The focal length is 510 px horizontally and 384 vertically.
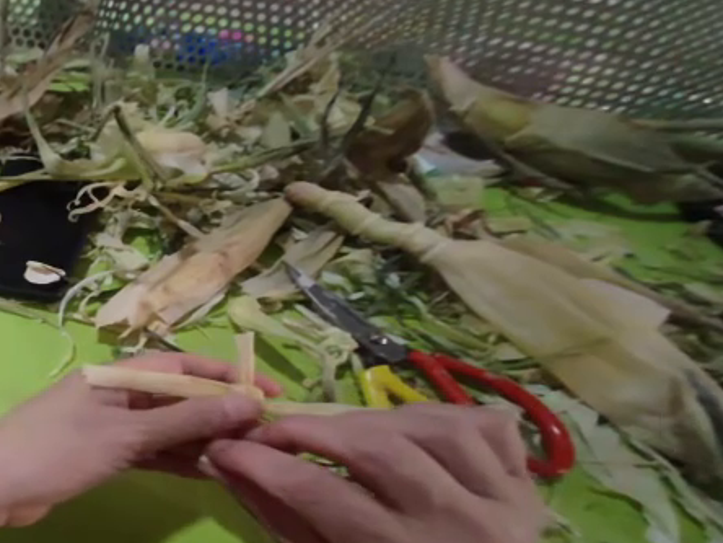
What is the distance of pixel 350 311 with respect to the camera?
40.8 cm

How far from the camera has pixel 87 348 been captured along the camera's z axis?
290 millimetres

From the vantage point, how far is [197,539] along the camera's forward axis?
0.787 feet

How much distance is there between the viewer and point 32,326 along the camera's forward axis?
27.9 centimetres

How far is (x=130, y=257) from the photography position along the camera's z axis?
0.356 meters

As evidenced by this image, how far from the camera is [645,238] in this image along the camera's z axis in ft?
2.161

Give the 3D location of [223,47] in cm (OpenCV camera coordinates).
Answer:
(-10.3, -25.5, 54.6)

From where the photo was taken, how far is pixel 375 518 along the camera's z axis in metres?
0.183

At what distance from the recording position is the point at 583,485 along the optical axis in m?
0.402

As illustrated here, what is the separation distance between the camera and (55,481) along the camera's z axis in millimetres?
150
